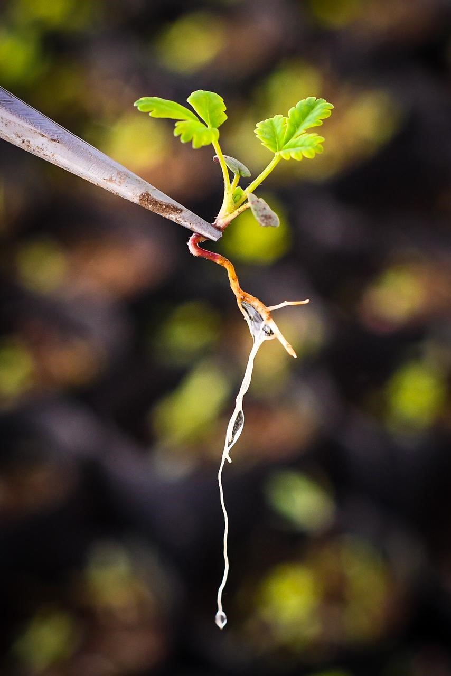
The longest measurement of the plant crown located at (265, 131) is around 0.023 meters.
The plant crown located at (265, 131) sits 0.117 meters from the camera.
